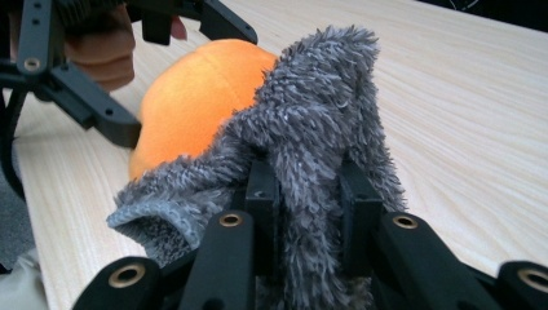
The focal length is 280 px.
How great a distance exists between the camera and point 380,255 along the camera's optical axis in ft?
0.216

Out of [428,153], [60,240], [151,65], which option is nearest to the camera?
[60,240]

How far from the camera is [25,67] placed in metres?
0.123

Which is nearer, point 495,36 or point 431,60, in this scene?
point 431,60

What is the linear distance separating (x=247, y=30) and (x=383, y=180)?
4.95 inches

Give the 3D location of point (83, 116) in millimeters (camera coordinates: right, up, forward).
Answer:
(-86, 17, 126)

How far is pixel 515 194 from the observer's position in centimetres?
20.9

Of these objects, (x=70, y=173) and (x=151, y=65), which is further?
(x=151, y=65)

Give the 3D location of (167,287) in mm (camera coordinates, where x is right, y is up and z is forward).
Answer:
(-24, -30, 63)

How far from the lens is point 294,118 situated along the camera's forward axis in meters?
0.081

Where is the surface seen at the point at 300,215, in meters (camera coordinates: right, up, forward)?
(0.007, -0.017, 0.077)

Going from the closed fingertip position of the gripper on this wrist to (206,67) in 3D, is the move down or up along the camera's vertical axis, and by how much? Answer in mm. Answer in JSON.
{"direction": "up", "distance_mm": 40}

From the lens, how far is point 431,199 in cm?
21.0

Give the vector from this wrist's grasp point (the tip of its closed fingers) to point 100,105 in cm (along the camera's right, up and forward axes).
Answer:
(-8.6, 2.9, 1.3)

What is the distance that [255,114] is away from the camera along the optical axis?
0.088 meters

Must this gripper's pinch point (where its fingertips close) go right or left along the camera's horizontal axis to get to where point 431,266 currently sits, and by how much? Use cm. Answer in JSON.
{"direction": "right", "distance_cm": 2.2}

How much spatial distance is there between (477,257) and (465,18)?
0.403 meters

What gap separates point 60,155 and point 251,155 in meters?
0.262

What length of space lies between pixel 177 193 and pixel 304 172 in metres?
0.042

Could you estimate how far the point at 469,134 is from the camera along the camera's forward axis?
254mm

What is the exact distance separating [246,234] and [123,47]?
0.619 feet

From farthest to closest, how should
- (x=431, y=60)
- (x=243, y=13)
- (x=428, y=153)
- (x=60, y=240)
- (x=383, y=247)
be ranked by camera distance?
(x=243, y=13)
(x=431, y=60)
(x=428, y=153)
(x=60, y=240)
(x=383, y=247)

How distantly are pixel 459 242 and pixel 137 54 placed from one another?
0.437 metres

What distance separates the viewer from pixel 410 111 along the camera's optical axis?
28.1 centimetres

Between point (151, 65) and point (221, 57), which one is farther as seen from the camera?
point (151, 65)

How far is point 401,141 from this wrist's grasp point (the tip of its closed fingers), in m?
0.177

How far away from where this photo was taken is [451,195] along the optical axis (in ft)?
0.693
